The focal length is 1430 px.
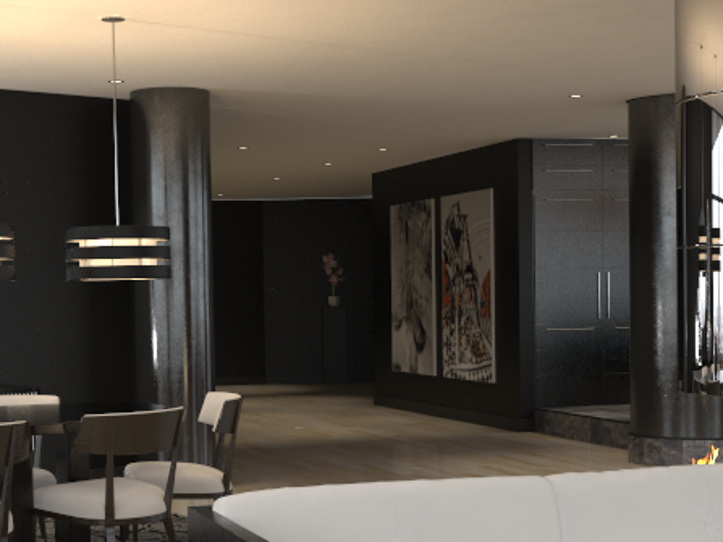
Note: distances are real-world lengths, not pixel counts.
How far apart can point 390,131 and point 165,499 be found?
6630mm

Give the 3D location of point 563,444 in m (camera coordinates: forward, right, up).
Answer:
(12.40, 1.72, -1.49)

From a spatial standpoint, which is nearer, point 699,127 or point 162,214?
point 699,127

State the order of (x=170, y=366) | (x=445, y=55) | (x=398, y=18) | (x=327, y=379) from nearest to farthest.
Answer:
(x=398, y=18) < (x=445, y=55) < (x=170, y=366) < (x=327, y=379)

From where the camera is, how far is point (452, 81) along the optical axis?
9.81m

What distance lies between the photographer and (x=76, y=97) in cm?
985

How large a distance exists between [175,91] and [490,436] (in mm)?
5077

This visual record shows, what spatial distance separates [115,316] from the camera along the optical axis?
10016mm

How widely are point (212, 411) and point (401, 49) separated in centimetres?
243

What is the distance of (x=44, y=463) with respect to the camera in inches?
377

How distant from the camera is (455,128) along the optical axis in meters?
12.6

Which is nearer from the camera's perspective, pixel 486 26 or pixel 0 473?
pixel 0 473

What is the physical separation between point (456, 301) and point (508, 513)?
35.3 ft

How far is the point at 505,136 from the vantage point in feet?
43.9

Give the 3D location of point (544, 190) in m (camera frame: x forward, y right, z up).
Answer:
(13.56, 1.68, 0.74)

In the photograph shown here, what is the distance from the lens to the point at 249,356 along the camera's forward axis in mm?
21069

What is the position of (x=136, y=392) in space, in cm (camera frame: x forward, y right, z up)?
(976, -155, -84)

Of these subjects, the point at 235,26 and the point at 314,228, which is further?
the point at 314,228

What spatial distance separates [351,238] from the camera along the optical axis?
21.3m

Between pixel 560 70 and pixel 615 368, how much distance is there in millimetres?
4993

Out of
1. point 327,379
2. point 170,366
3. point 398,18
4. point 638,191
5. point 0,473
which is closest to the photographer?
point 0,473

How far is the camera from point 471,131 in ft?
42.3

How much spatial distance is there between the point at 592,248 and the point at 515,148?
121 centimetres
